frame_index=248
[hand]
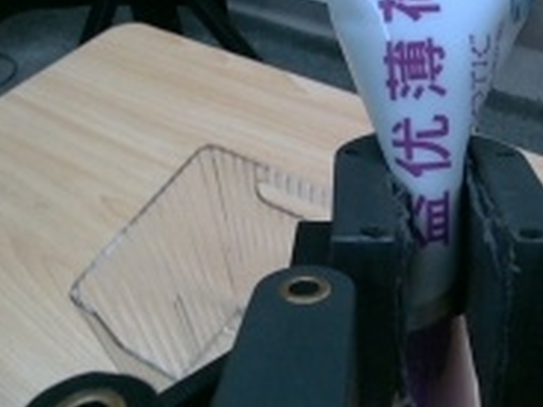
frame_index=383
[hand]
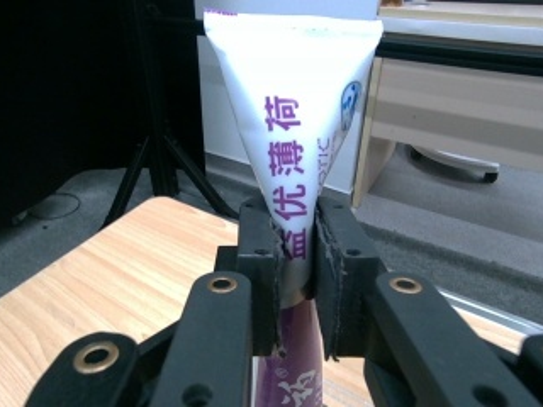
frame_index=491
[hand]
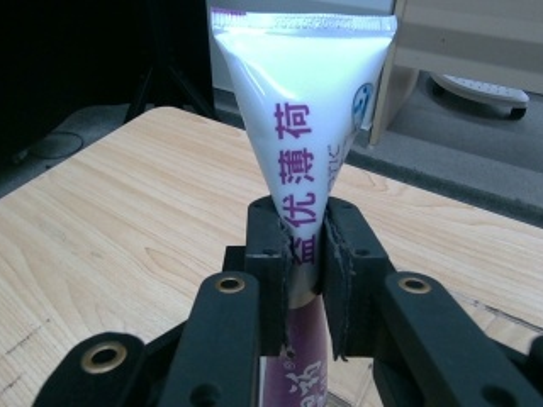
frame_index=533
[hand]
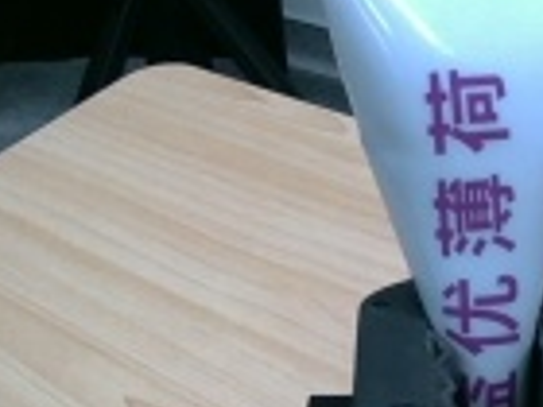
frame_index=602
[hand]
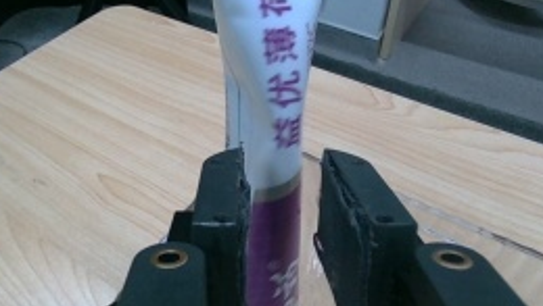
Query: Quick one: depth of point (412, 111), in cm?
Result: 34.0 cm.
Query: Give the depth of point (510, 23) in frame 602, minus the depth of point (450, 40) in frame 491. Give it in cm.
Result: 48.4 cm.
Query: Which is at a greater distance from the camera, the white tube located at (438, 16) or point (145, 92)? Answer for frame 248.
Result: Point (145, 92).
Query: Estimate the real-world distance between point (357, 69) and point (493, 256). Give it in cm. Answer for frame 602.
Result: 117.5 cm.
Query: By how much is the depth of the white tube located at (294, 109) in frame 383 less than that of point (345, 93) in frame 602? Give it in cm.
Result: 27.0 cm.
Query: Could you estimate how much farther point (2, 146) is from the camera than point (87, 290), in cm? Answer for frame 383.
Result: 81.3 cm.
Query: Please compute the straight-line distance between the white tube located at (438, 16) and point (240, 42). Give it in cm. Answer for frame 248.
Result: 147.2 cm.
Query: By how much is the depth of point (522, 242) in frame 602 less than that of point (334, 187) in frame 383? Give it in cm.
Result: 125.0 cm.
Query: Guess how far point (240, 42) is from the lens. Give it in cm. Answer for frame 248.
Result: 150.7 cm.
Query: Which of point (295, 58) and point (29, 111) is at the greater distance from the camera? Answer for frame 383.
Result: Point (29, 111).
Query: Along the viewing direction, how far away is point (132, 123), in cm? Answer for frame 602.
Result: 32.4 cm.
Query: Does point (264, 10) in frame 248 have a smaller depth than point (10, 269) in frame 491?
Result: Nope.
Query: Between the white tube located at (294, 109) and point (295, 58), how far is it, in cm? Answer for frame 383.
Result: 1.1 cm.
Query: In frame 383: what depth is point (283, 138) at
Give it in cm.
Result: 8.6 cm.
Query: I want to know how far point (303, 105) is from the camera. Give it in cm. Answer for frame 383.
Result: 8.4 cm.
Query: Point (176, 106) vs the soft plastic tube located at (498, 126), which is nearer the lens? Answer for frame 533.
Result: The soft plastic tube located at (498, 126).
